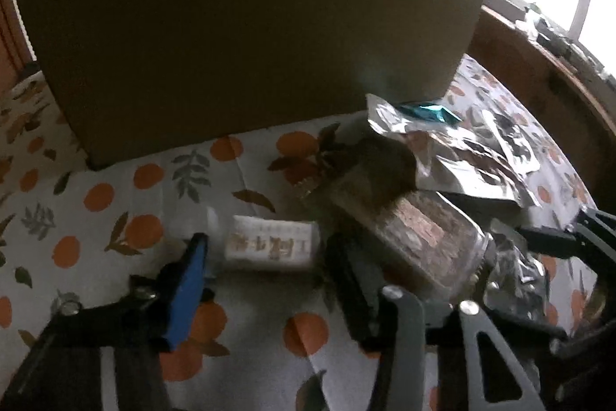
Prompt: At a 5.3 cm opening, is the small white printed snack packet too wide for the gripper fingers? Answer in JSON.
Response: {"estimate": false}

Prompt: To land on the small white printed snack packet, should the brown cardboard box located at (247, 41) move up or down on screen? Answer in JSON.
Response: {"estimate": "down"}

